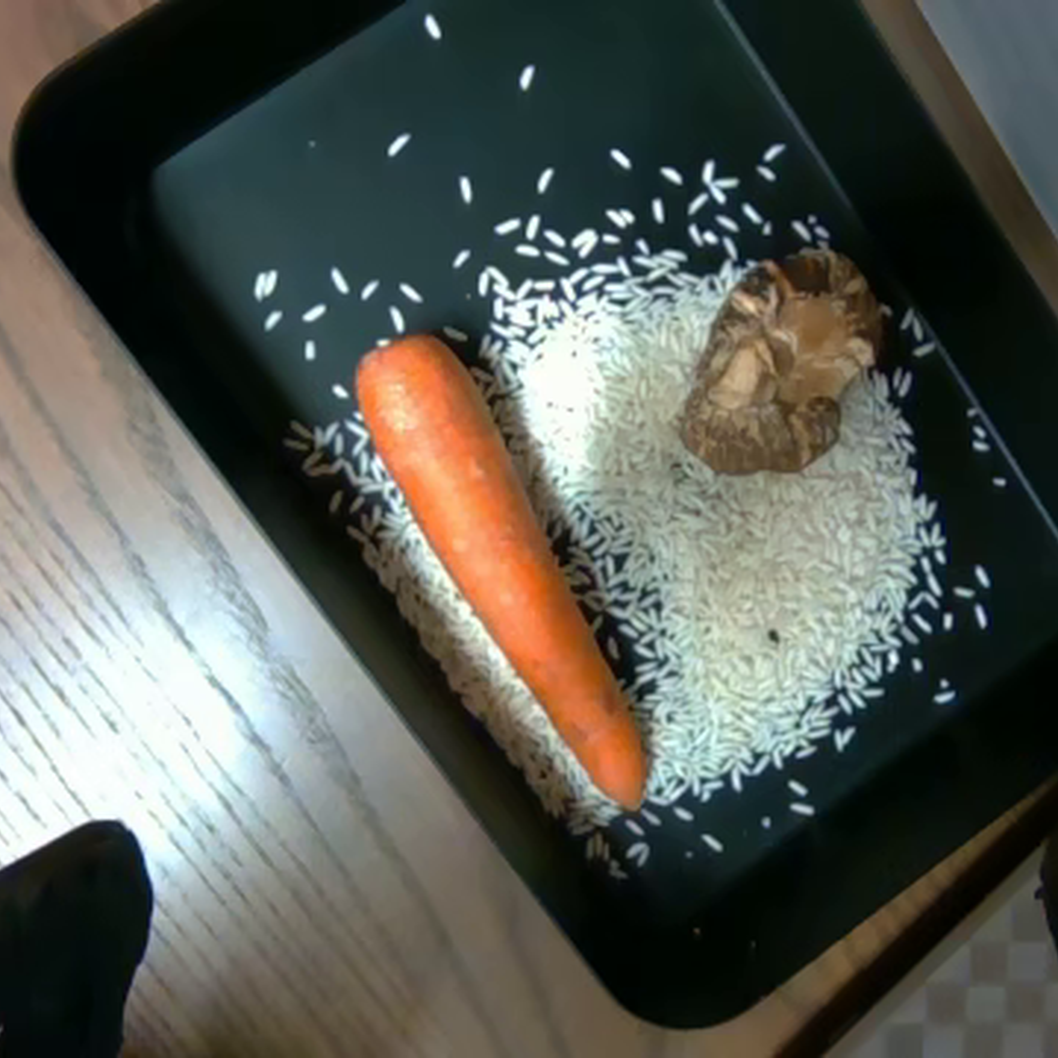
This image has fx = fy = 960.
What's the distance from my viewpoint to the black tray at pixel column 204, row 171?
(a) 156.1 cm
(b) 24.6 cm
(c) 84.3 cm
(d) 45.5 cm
(b) 24.6 cm
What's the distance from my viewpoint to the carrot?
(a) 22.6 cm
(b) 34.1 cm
(a) 22.6 cm
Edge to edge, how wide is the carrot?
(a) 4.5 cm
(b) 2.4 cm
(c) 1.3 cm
(b) 2.4 cm
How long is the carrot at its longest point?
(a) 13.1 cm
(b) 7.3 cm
(a) 13.1 cm
